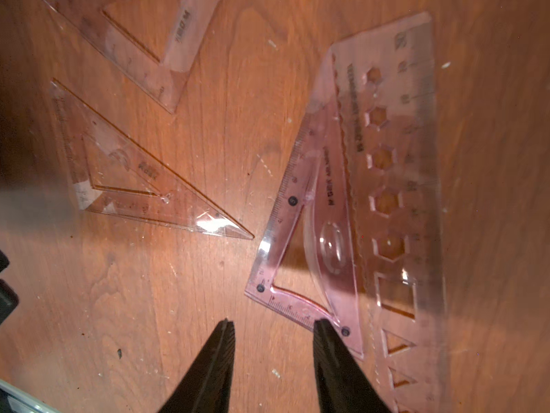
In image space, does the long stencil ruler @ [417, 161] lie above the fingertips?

Yes.

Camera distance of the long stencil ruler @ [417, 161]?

8.7 centimeters, roughly.

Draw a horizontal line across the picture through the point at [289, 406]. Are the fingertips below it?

No.

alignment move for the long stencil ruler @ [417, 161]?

5.2 centimeters to the right and 6.2 centimeters up, then it's aligned.

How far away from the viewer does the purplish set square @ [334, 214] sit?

Its depth is about 10.2 centimeters.

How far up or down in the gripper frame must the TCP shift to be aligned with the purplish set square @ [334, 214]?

Looks like 3.9 centimeters up.

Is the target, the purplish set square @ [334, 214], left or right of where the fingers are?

Pretty sure it's right.

